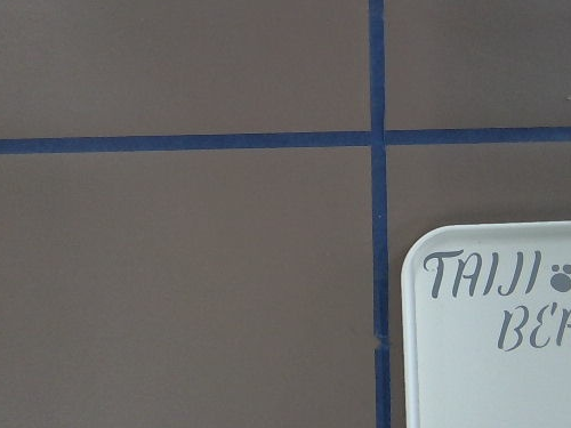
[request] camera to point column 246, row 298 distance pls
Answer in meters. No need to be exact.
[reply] 0.35 meters
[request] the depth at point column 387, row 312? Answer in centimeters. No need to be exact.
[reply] 36 centimeters
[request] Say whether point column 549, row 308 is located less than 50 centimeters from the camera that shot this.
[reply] yes
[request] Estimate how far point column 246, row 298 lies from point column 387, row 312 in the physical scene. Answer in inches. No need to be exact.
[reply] 4 inches
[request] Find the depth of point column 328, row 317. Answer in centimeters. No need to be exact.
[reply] 35 centimeters
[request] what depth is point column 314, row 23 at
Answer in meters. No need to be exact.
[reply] 0.36 meters
